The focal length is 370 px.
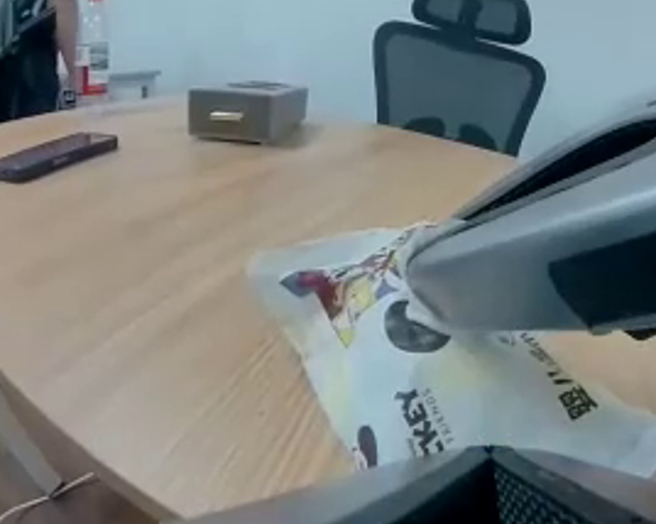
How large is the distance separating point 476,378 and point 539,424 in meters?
0.032

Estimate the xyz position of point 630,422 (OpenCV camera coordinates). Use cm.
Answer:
(10.8, 6.4, 10.0)

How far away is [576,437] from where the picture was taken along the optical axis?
107 millimetres

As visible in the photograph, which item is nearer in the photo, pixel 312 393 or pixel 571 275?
pixel 571 275

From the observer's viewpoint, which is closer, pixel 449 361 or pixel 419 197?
pixel 449 361

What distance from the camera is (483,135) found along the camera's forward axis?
1015 mm

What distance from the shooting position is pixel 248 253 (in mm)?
255

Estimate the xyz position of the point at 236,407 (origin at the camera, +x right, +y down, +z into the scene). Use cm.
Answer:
(-3.7, 5.5, 14.5)

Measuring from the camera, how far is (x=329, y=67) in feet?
5.390

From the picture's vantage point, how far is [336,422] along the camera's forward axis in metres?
0.137

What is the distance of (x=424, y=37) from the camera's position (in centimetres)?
96.6

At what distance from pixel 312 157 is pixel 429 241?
1.360 ft

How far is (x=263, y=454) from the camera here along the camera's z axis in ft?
0.415

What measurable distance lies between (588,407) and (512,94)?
1.124 meters

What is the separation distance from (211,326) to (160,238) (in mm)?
108

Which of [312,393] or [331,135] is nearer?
[312,393]

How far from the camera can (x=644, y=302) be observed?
0.052 m

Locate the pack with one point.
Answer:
[424, 400]
